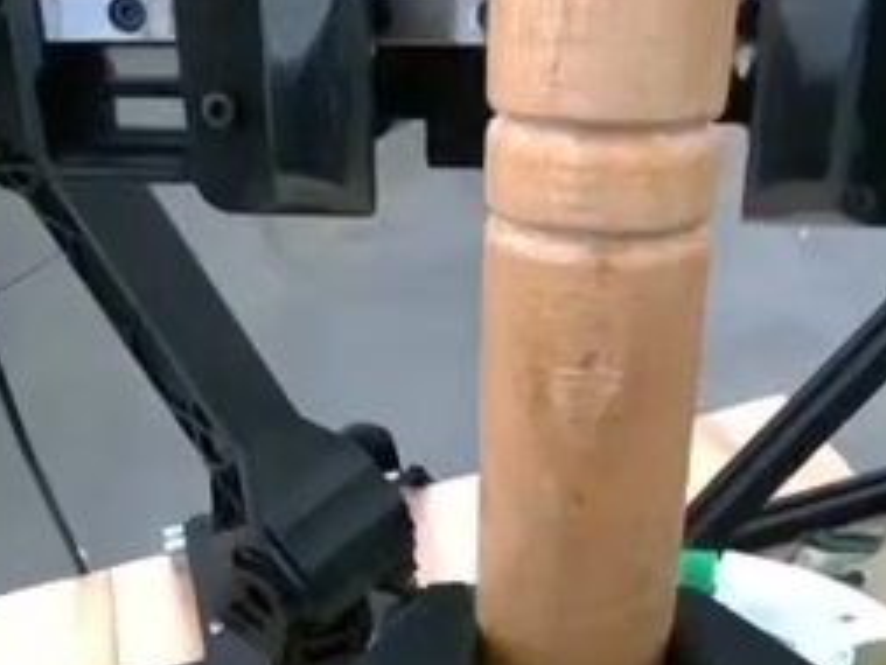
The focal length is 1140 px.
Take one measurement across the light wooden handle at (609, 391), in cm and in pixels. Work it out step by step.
Real size ≈ 1.6 cm
Edge pixels: (486, 389), (696, 394)
Size in the image = √((696 − 486)² + (394 − 389)²) = 210 px
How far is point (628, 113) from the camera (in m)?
0.074
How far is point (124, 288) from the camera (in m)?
0.486
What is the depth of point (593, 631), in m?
0.091
